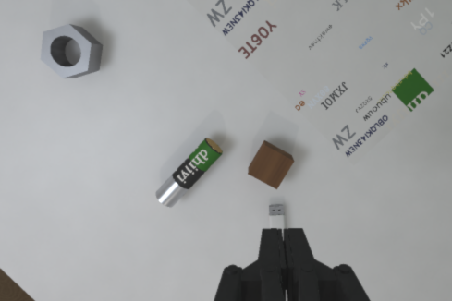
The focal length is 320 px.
**Question:** how to center the jaws on the block? left or right, up or down, how much
Give it in millimeters. Roughly is fine. Say it as you would aloud.
**Answer:** left: three millimetres, then up: four millimetres

**Question:** how to center the jaws on the nut? left or right, up or down, how much
Give it in millimeters. Roughly is fine. Say it as you would aloud.
**Answer:** left: one hundred eighty-three millimetres, then up: ninety-eight millimetres

**Question:** how to center the jaws on the surface at (76, 3)? left or right, up or down, how much
Give it in millimeters. Roughly is fine. Say it as you would aloud.
**Answer:** left: one hundred sixty-nine millimetres, then up: one hundred forty-two millimetres

